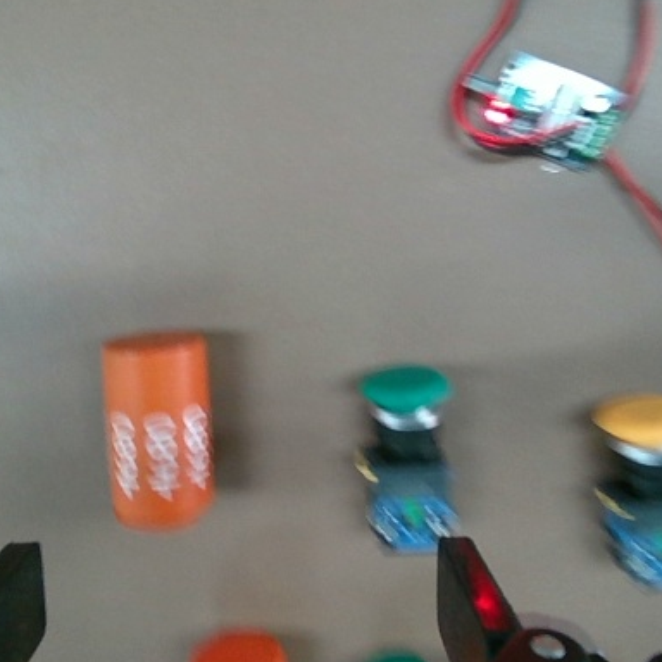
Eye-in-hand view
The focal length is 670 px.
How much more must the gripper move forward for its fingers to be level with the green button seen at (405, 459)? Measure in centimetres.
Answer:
13.3
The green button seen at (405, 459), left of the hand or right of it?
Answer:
right
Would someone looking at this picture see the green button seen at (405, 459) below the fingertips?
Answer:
no
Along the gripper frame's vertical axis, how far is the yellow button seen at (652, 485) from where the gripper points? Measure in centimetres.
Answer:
down 2.8
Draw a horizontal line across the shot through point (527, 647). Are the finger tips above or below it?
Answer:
above
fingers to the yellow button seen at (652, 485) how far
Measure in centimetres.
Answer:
20.9
